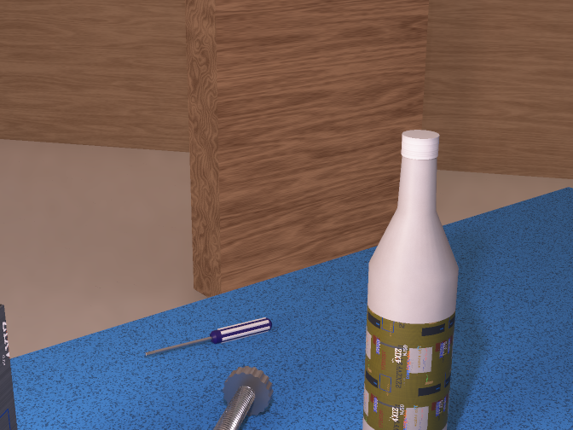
Which has the larger depth value, the bolt at pixel 244,397 or the spot at pixel 211,62? Answer in a sentence. Between the bolt at pixel 244,397 and the spot at pixel 211,62, the more distant from the lens is the spot at pixel 211,62.
How far away from the viewer does the screwdriver at pixel 227,334 sit? Answer in a sentence. The screwdriver at pixel 227,334 appears at a camera distance of 1.032 m.
In this picture, how far from the camera is the bottle at pixel 411,304? Answer in a sentence. Along the camera's viewing axis, the bottle at pixel 411,304 is 0.741 m out.
The spot at pixel 258,328 vs the spot at pixel 404,403, which is nearer the lens? Answer in a sentence. Between the spot at pixel 258,328 and the spot at pixel 404,403, the one more in the foreground is the spot at pixel 404,403.
Work out how far the spot at pixel 390,390 is from the bolt at pixel 244,397. Answer in a sentence. Between the spot at pixel 390,390 and the bolt at pixel 244,397, the distance is 0.159 m.
please estimate depth for the spot at pixel 297,244
Answer in a sentence. The depth at the spot at pixel 297,244 is 2.900 m.
